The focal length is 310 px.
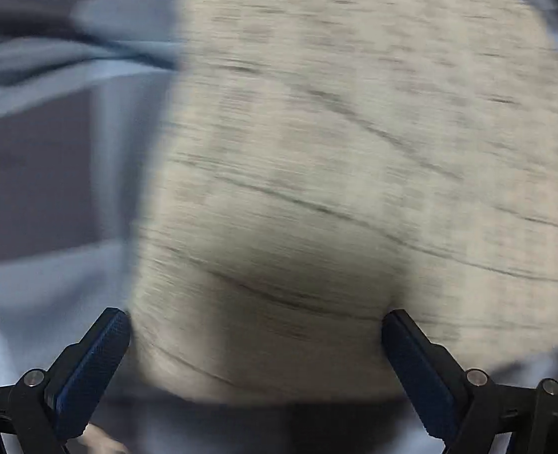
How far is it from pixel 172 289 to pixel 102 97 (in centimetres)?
8.4

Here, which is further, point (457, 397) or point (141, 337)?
point (141, 337)

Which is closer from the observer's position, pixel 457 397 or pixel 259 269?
pixel 457 397

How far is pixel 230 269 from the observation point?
0.109 meters

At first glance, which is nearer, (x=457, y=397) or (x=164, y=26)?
(x=457, y=397)

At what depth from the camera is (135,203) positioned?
10.7cm

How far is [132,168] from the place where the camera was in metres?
0.107

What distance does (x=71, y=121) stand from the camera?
0.100m

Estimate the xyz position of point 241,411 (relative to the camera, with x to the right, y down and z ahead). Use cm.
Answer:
(-1.4, 7.9, 11.4)

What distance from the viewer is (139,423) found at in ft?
0.336

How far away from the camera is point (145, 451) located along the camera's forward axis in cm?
10.2

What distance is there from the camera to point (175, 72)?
0.113 m

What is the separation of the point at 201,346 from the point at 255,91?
9.9cm

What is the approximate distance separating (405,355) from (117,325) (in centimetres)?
10.3

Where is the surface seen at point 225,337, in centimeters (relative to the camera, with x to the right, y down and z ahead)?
(-1.9, 4.1, 10.9)

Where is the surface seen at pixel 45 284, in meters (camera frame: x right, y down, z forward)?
(-0.092, 0.024, 0.095)

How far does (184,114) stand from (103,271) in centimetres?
6.7

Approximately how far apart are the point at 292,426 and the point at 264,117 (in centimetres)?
13.3

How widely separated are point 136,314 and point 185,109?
0.256 feet

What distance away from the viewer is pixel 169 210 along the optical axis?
0.103 metres

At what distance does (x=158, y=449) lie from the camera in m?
0.104
